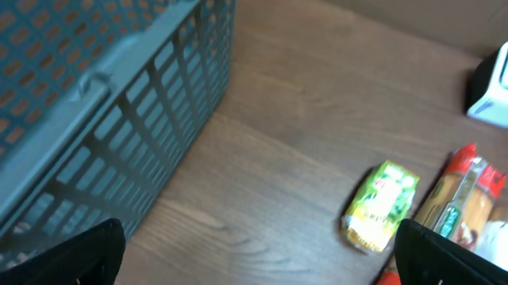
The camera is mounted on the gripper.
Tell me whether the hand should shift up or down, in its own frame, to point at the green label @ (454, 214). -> It's down.
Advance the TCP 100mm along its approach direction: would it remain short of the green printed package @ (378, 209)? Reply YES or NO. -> YES.
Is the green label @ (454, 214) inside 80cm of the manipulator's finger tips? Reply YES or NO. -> YES.
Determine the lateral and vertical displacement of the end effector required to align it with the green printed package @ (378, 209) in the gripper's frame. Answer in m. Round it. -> Shift 0.18m right and 0.18m down.
